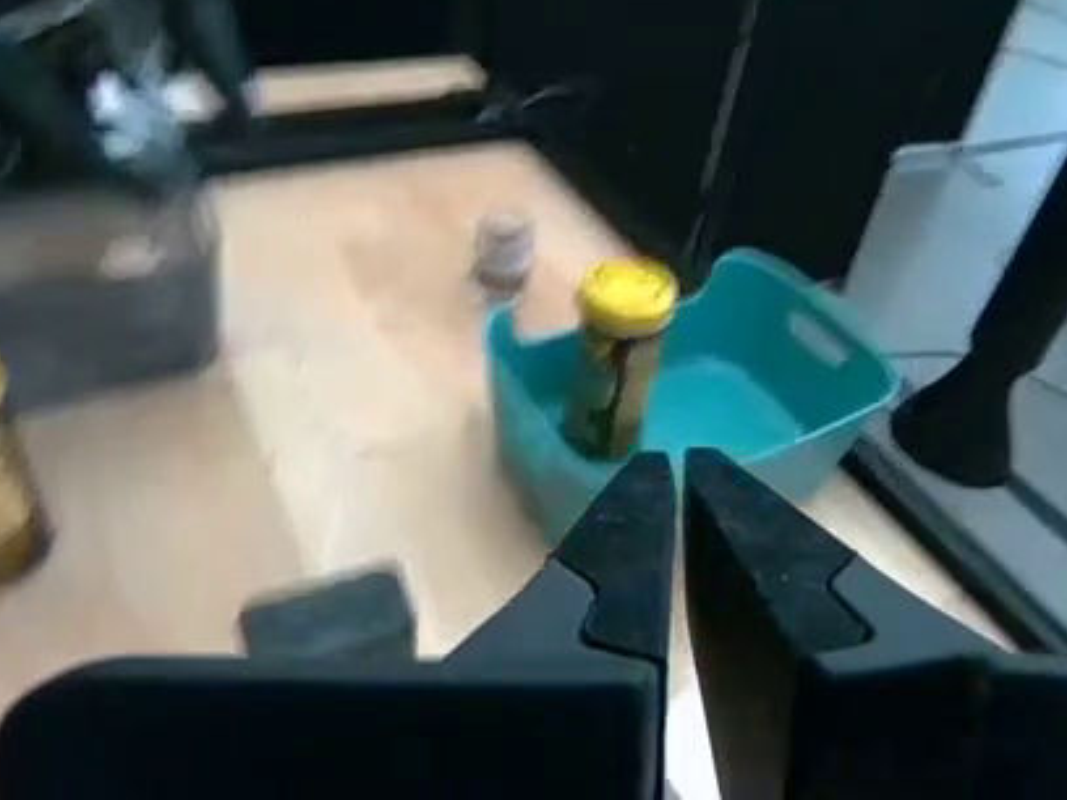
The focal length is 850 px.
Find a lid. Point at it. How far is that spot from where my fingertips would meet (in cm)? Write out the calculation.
Where the fingertips would meet: pixel (671, 478), depth ≈ 10.9 cm
Lid: pixel (628, 288), depth ≈ 42.2 cm
Ahead = object depth - fingertip depth = 42.2 - 10.9 = 31.3 cm
Right of the fingertips ≈ 0.9 cm
Down from the fingertips ≈ -4.1 cm
Distance = sqrt(ahead^2 + right^2 + down^2) = sqrt(31.3^2 + 0.9^2 + (-4.1)^2) = 31.6 cm
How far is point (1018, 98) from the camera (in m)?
3.52
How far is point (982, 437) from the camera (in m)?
1.69
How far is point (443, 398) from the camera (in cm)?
50.1
